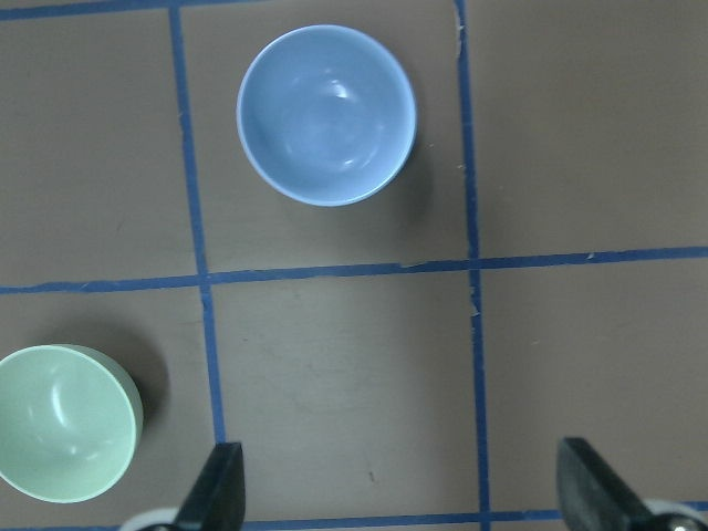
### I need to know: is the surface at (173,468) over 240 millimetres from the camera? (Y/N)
Y

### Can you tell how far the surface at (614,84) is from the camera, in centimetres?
43.4 centimetres, roughly.

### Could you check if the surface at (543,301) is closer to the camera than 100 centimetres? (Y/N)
Y

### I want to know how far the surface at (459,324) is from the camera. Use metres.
Somewhere near 0.460 metres.

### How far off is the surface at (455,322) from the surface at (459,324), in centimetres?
The distance is about 0.4 centimetres.

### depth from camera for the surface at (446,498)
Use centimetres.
Its depth is about 48.0 centimetres.

